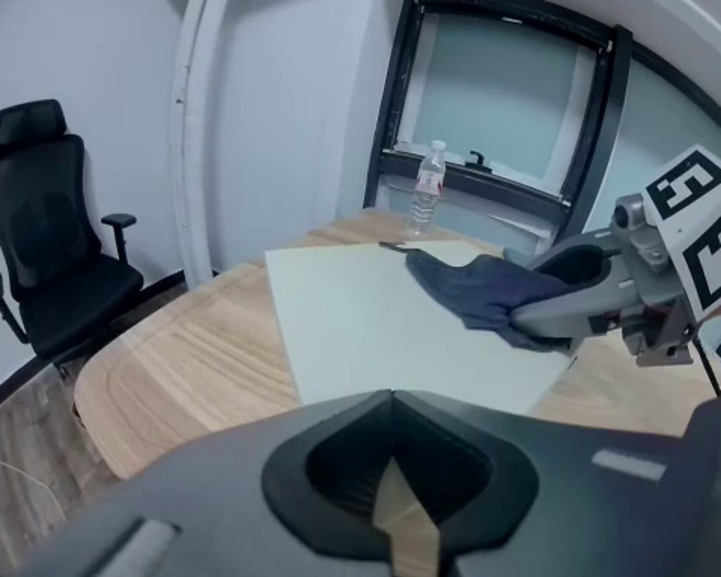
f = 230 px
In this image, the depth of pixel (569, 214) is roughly 26.8 inches.
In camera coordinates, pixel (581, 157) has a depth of 22.9 inches.
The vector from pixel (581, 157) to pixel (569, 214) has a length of 9.9 inches.
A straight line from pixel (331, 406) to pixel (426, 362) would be 2.8 inches long.
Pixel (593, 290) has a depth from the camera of 4.2 inches.
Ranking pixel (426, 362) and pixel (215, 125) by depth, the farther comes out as pixel (215, 125).
